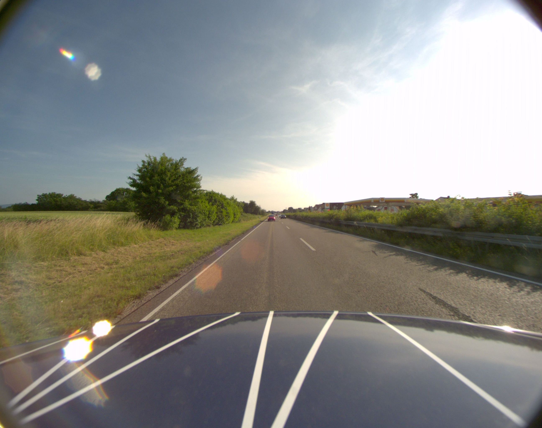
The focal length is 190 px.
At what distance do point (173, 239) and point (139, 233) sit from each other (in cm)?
256

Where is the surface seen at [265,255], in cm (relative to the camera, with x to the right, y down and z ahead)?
(-26, 160, 781)

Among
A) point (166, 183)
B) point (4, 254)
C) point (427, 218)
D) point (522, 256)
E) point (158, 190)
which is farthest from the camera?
point (166, 183)

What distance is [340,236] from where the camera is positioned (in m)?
13.5

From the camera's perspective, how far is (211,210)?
21442 mm

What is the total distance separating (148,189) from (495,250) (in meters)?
20.5

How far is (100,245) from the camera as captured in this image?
25.7ft

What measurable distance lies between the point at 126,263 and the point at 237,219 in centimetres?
2917

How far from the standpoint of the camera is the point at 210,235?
16749 millimetres

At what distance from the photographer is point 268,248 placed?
9.45 meters

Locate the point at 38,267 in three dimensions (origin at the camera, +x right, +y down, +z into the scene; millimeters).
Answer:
(-6893, 1515, 5609)

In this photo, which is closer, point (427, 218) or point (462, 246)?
point (462, 246)

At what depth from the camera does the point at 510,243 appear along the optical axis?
520 cm

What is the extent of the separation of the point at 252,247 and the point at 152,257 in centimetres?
438

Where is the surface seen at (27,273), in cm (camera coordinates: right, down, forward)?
(-679, 160, 529)

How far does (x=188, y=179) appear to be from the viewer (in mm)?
17630

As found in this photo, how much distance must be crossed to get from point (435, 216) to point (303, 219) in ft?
101

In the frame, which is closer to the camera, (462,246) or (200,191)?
(462,246)

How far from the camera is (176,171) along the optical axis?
18287 mm

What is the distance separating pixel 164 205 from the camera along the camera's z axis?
51.6ft

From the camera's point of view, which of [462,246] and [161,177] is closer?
[462,246]

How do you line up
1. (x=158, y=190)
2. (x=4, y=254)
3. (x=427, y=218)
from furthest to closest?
(x=158, y=190), (x=427, y=218), (x=4, y=254)

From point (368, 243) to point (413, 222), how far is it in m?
2.29
